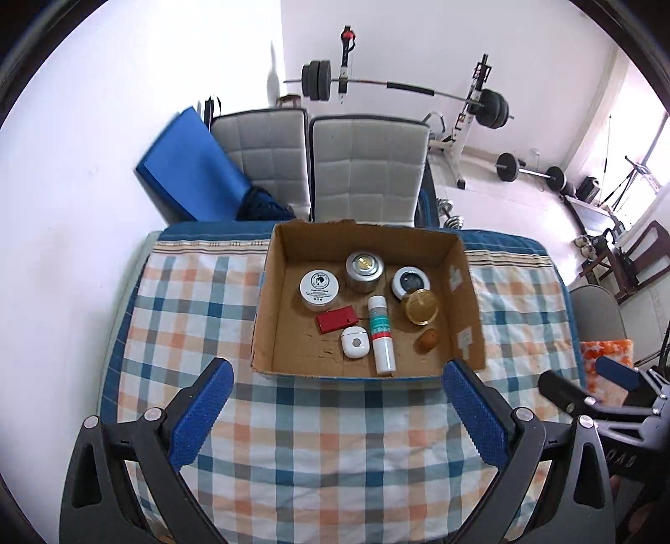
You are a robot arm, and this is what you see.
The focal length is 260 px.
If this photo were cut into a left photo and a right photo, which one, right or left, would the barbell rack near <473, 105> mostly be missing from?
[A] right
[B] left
B
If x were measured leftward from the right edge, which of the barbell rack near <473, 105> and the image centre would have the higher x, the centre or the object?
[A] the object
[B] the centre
B
